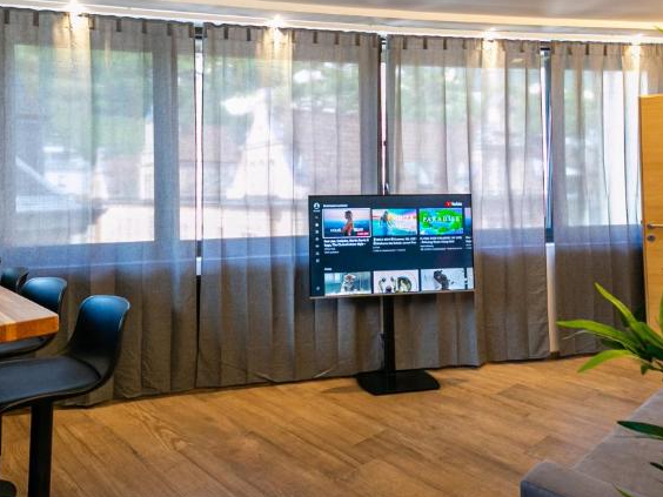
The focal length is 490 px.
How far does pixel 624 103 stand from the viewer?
415 centimetres

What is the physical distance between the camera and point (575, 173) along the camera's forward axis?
13.3 ft

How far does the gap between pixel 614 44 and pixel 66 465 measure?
4.77 m

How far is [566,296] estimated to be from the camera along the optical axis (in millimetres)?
4117

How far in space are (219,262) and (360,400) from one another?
1267mm

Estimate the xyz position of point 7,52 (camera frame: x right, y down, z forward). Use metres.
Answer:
(-1.93, -1.17, 2.70)

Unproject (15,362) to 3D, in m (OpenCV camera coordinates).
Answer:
(-1.01, 0.36, 1.50)

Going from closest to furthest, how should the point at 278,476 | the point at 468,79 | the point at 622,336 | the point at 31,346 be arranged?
1. the point at 622,336
2. the point at 31,346
3. the point at 278,476
4. the point at 468,79

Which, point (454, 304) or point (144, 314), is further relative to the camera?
point (454, 304)

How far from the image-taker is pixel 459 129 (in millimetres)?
3735

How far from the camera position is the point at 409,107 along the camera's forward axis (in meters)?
3.63

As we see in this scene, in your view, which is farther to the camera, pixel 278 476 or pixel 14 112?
pixel 14 112

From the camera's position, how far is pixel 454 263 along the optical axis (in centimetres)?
350

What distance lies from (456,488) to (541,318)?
212 cm

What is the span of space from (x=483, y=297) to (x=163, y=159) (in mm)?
2558

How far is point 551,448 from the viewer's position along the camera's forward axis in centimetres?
264

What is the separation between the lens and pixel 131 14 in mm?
3064

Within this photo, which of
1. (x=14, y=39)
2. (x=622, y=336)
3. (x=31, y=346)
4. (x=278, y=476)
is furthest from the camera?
(x=14, y=39)

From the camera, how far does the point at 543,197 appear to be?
158 inches

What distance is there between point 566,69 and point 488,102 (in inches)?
29.0

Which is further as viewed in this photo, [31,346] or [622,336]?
[31,346]

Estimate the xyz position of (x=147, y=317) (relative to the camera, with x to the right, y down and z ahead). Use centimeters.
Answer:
(-120, 44, 310)

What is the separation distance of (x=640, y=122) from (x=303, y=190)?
8.81 feet
